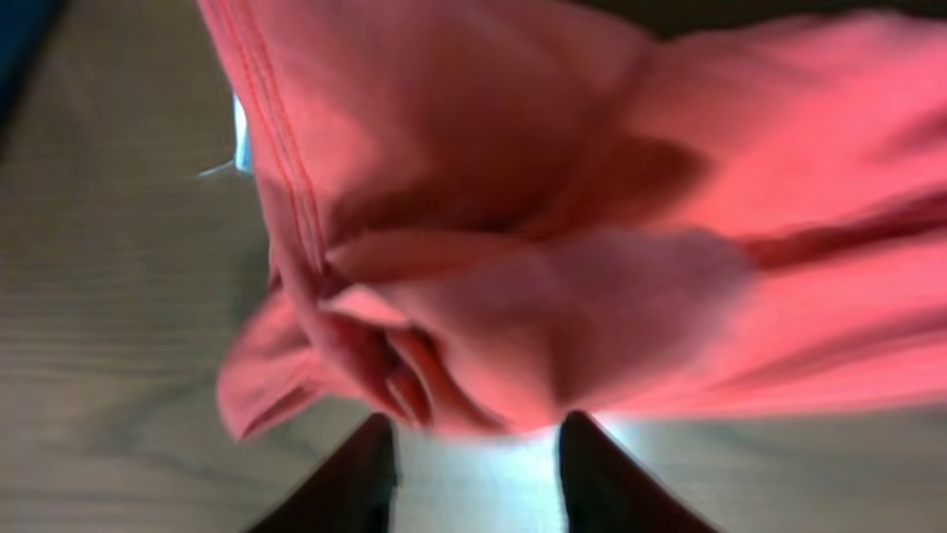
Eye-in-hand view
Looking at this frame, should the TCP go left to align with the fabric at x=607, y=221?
No

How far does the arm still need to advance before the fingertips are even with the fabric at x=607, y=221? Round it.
10 cm

